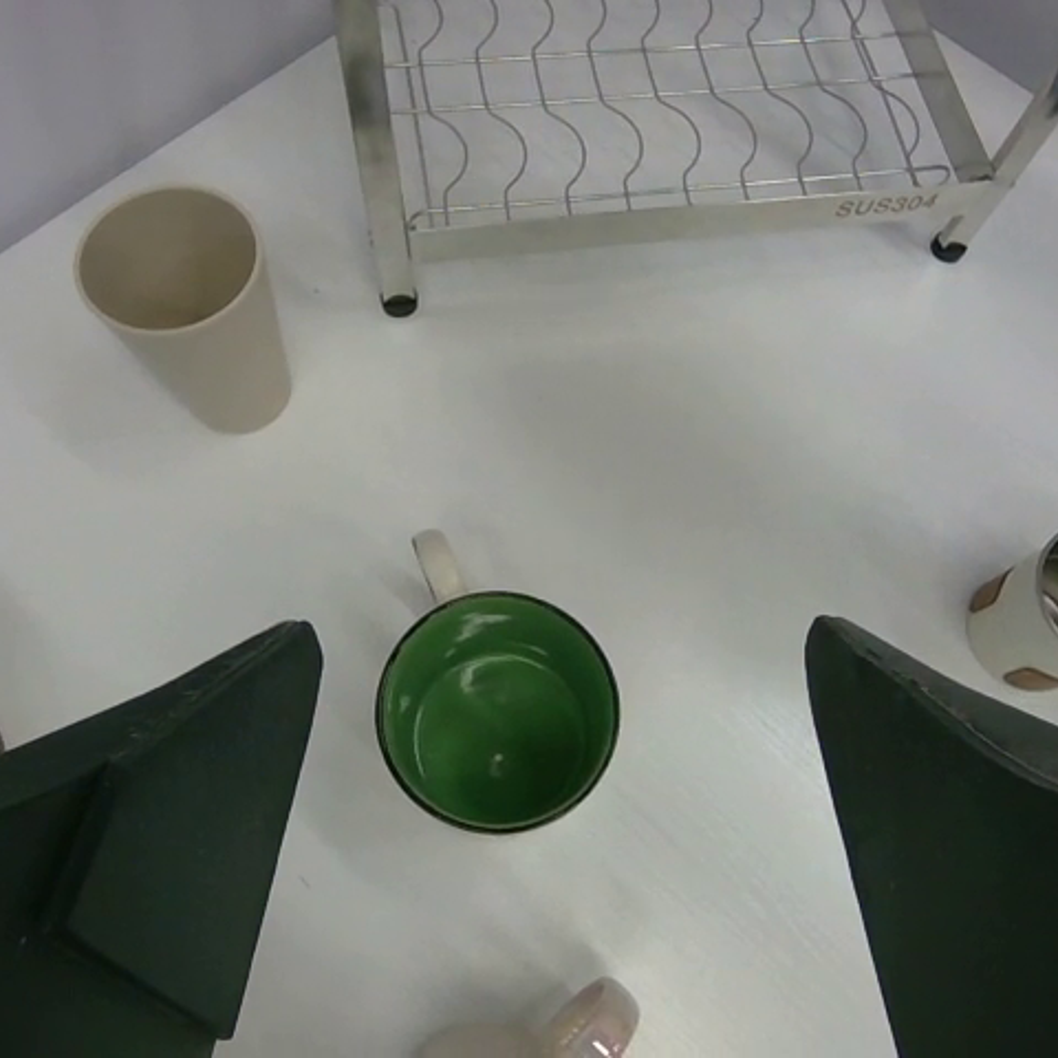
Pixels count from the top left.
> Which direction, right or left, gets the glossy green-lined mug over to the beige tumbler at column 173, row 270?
left
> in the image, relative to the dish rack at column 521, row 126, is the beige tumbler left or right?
left
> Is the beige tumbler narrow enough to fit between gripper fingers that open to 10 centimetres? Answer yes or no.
Yes.
